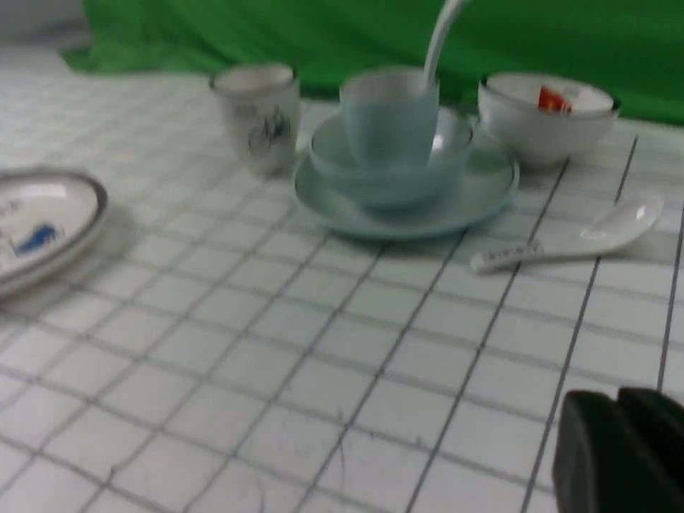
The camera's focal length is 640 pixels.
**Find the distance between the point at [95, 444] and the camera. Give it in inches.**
The point at [95, 444] lies at roughly 13.7 inches from the camera.

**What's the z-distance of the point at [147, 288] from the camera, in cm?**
The estimated depth of the point at [147, 288] from the camera is 46.4 centimeters.

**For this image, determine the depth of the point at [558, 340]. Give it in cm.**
The z-distance from the camera to the point at [558, 340] is 37.4 centimeters.

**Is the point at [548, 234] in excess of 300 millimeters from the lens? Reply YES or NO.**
YES

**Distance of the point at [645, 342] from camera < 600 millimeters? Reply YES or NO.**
YES

